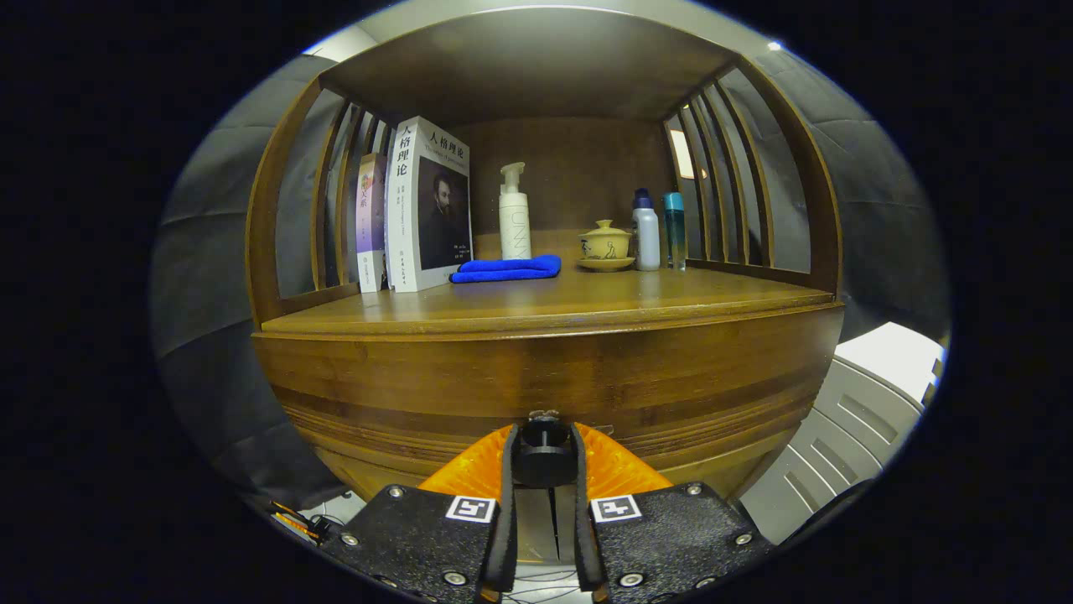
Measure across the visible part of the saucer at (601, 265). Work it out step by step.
Real size ≈ 7.4 cm
Opposite edges: (579, 265), (631, 263)
Size in pixels = √((631 - 579)² + (265 - 263)²) = 52 px
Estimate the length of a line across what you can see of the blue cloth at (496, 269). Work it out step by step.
Real size ≈ 13.7 cm
Opposite edges: (455, 272), (560, 265)
Size in pixels = √((560 - 455)² + (272 - 265)²) = 105 px
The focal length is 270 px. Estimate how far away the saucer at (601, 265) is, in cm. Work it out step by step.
Distance = focal length · real size / size in pixels = 270 · 7.4 / 52 = 38.4 cm
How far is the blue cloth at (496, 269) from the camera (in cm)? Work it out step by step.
Distance = focal length · real size / size in pixels = 270 · 13.7 / 105 = 35.2 cm
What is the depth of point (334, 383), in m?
0.15
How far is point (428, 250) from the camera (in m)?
0.31
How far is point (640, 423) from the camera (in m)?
0.16
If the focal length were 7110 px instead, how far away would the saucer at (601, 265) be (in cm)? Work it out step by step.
Distance = focal length · real size / size in pixels = 7110 · 7.4 / 52 = 1011.8 cm
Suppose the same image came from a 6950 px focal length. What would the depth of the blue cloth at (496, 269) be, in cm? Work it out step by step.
Distance = focal length · real size / size in pixels = 6950 · 13.7 / 105 = 906.8 cm
